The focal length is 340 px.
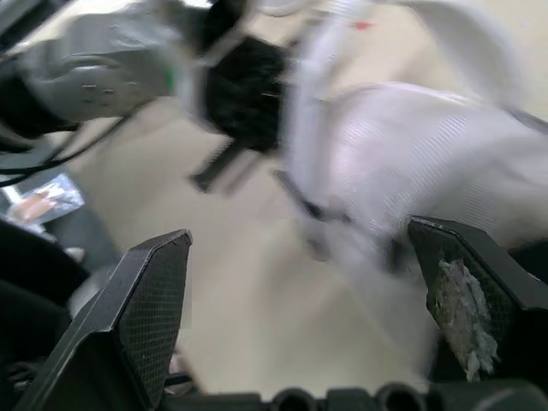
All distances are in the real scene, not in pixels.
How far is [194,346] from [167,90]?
16.3 cm

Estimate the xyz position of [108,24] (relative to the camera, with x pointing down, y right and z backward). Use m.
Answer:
(-0.109, -0.098, -0.196)

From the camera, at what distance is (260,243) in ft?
0.697

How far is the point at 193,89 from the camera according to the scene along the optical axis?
0.174 m

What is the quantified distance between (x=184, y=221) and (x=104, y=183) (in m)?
0.109

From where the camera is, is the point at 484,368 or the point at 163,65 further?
the point at 163,65

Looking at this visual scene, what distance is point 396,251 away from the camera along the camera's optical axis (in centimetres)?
10.8

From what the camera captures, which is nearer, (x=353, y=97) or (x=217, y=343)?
(x=353, y=97)

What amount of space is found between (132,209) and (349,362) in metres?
0.203

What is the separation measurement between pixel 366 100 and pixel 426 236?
0.212 ft

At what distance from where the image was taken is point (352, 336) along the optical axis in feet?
0.548

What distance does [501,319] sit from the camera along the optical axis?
6.3cm

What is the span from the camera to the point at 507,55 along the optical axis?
111 mm

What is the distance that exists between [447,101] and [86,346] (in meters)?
0.129

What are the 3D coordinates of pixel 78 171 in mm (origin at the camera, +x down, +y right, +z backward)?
(-34, -192, -324)

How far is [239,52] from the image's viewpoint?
0.170m

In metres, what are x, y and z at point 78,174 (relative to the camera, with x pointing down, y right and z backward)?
(-0.032, -0.191, -0.323)

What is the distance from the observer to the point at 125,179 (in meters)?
0.294

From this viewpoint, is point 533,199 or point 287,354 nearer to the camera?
point 533,199

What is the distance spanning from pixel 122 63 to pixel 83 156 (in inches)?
6.83

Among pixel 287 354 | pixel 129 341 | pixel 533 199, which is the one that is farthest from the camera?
pixel 287 354

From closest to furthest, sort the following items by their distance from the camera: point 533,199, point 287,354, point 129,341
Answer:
point 129,341 → point 533,199 → point 287,354

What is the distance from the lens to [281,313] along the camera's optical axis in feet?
0.611
